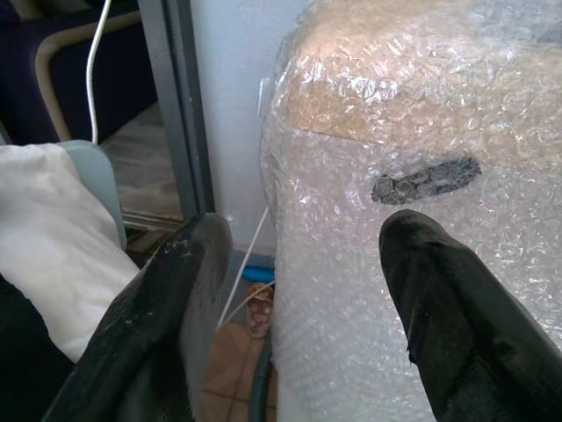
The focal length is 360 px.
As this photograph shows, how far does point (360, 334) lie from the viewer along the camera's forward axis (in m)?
0.236

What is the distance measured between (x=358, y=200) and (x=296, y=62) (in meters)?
0.080

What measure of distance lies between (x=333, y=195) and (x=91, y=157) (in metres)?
0.375

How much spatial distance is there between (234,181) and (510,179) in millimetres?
787

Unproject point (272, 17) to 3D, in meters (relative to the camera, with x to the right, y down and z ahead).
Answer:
(-0.019, -0.364, 0.669)

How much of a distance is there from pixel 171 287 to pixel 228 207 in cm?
91.2

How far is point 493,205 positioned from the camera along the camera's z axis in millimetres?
175

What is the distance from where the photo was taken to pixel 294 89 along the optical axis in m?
0.189

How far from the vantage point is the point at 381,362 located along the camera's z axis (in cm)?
23.4

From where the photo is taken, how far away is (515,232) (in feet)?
0.584

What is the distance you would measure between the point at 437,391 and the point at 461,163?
127 millimetres

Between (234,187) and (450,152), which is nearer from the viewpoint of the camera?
(450,152)

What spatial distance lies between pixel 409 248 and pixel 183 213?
0.921 meters

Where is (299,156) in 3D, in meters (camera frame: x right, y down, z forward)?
(0.009, -0.032, 0.207)

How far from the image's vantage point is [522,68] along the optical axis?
0.152 m

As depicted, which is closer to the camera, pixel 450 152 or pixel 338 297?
pixel 450 152

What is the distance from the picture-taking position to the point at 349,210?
204 mm

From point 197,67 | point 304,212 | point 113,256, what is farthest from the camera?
point 197,67

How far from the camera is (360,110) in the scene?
17.9 centimetres

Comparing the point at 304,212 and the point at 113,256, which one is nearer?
the point at 304,212

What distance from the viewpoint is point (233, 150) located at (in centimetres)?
87.0

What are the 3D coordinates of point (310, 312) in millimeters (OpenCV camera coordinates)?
(20, 75, 263)

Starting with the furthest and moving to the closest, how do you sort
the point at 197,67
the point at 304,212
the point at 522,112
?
1. the point at 197,67
2. the point at 304,212
3. the point at 522,112
